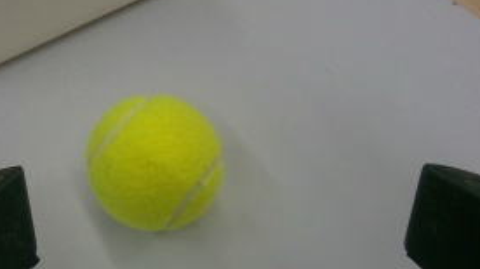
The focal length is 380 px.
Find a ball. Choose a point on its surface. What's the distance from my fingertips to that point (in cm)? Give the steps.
Where the fingertips would meet: pixel (222, 214), depth: about 11.2 cm
Ball: pixel (153, 153), depth: about 15.8 cm
Ahead = object depth - fingertip depth = 15.8 - 11.2 = 4.6 cm
Right of the fingertips: about -2.5 cm
Down from the fingertips: about -2.2 cm
Straight-line distance = sqrt(ahead^2 + right^2 + down^2) = sqrt(4.6^2 + (-2.5)^2 + (-2.2)^2) = 5.7 cm
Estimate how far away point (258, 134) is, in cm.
23.3
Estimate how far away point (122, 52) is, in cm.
26.8
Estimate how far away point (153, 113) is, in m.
0.163
